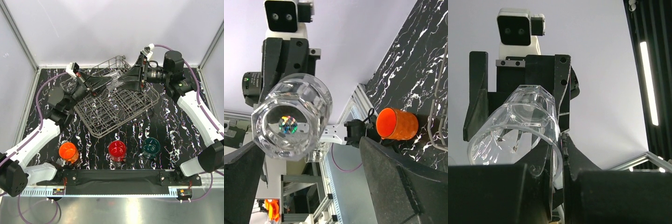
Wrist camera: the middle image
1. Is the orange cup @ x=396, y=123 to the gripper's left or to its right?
right
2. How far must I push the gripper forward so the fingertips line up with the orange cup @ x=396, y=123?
21.2 cm
